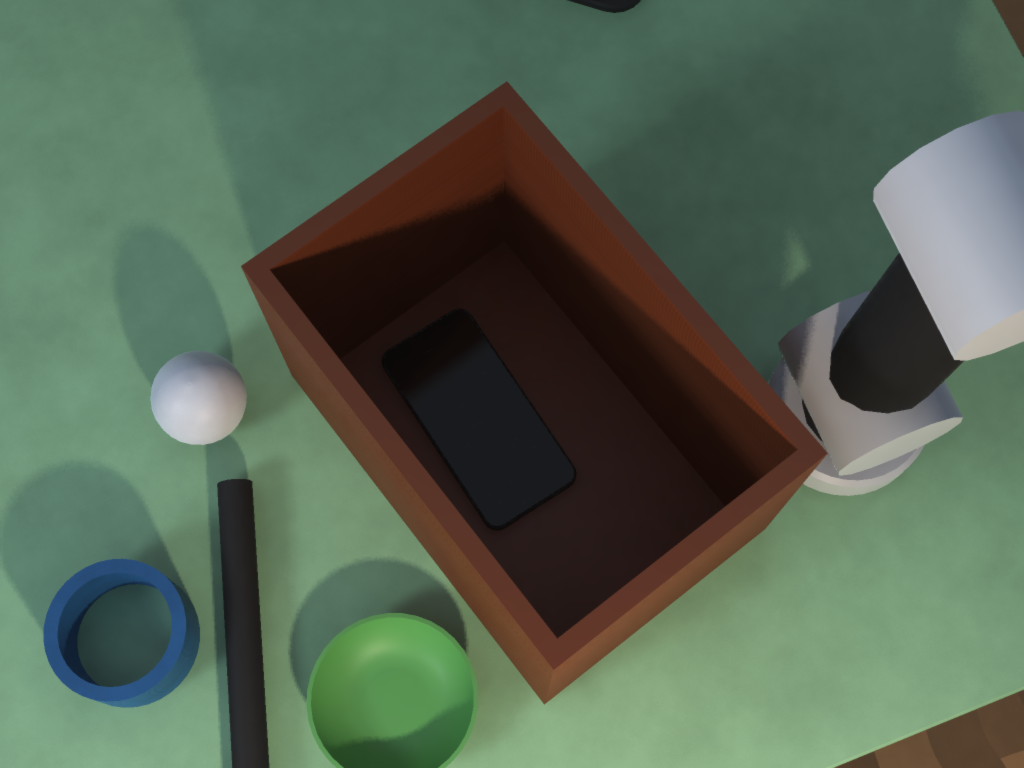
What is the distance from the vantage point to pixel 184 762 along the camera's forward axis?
102.0cm

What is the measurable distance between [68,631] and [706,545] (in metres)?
0.457

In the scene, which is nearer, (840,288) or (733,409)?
(733,409)

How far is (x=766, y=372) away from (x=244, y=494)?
1.273ft

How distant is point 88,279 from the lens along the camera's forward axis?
1122 mm

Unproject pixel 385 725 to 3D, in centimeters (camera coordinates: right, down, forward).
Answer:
(-8.6, 23.3, 102.3)

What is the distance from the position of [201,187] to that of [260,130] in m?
0.064

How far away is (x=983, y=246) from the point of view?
73.2cm

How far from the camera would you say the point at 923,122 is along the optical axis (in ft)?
3.810

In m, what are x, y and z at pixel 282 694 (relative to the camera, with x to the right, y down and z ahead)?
(-0.158, 0.214, 1.033)

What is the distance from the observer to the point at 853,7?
3.906 feet

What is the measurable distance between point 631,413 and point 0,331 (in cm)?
47.0

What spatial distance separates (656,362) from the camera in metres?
0.989

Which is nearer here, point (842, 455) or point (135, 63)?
point (842, 455)

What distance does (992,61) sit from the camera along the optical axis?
117.7 cm

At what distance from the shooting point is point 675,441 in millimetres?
1073

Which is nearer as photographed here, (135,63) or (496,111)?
(496,111)

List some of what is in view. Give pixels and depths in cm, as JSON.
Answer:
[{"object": "bowl", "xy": [392, 695], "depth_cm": 102.9}]
